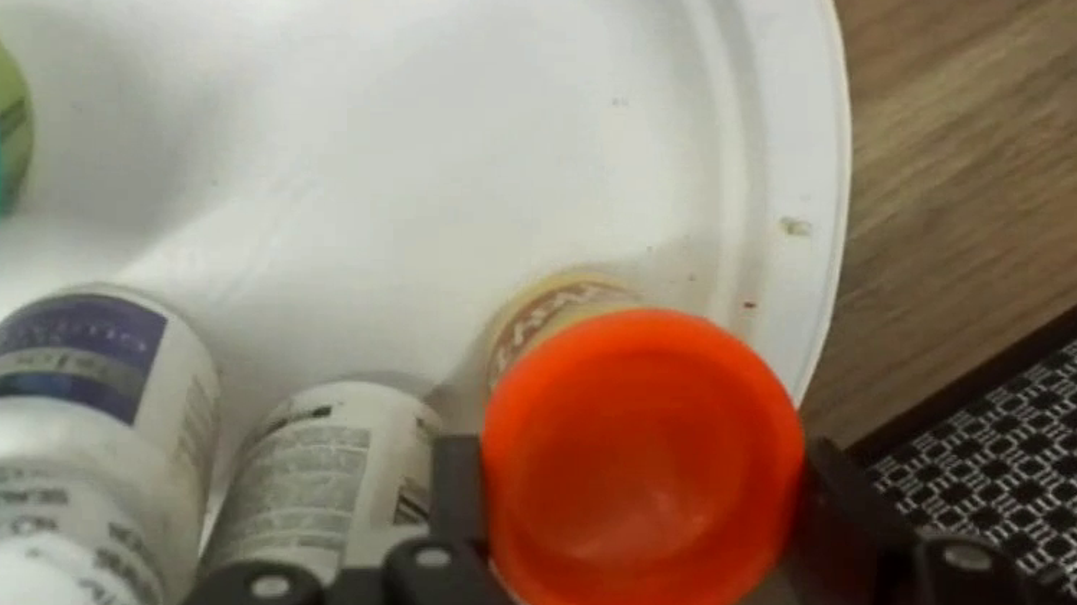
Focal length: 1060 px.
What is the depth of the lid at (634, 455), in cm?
15.9
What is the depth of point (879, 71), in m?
0.20
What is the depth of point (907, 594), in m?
0.12
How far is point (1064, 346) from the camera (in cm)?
21.8
